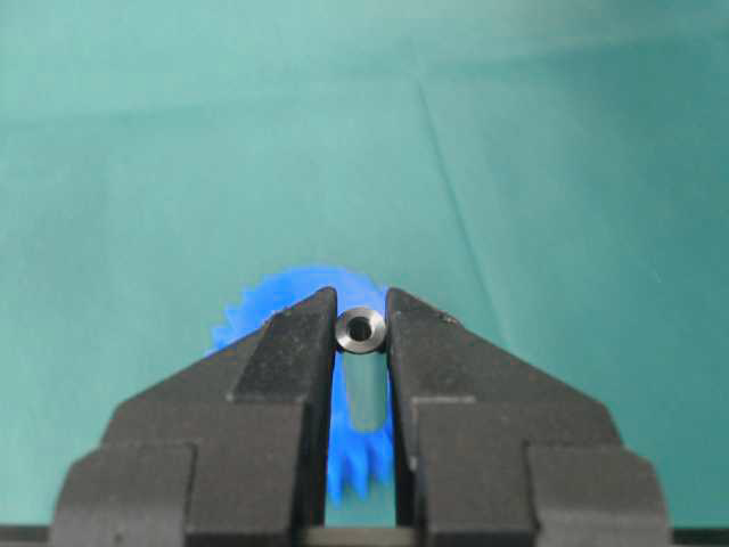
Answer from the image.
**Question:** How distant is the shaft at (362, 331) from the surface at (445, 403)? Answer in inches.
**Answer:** 2.2 inches

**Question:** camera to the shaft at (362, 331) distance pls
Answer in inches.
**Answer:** 5.9 inches

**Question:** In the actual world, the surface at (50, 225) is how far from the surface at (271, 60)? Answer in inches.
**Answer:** 5.6 inches

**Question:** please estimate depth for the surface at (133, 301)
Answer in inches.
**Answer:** 12.2 inches

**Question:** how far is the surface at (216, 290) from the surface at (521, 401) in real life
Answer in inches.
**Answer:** 9.2 inches

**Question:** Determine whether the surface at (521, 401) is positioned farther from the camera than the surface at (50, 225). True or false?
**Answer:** false

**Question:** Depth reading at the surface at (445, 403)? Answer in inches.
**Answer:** 3.7 inches

